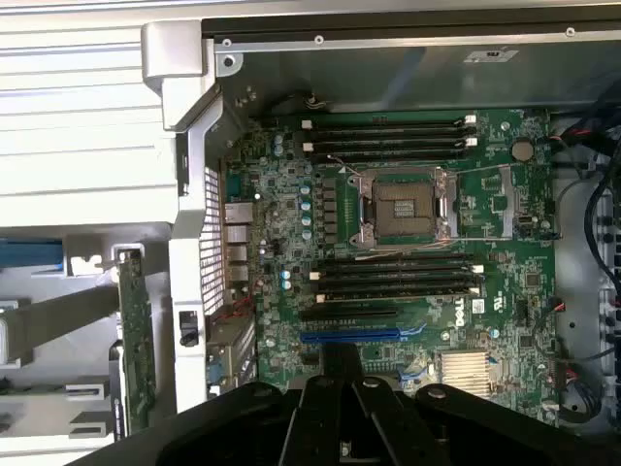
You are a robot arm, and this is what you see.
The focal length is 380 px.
How far into the scene is the point at (280, 262), counting from the camera? Use m. Just the number.
Answer: 0.357
The point at (527, 354) is how far from the camera? Use m. Just the number.
Answer: 0.357
If I'm looking through this camera, how far away is the point at (601, 123)? Use m. Just the number.
Answer: 0.348
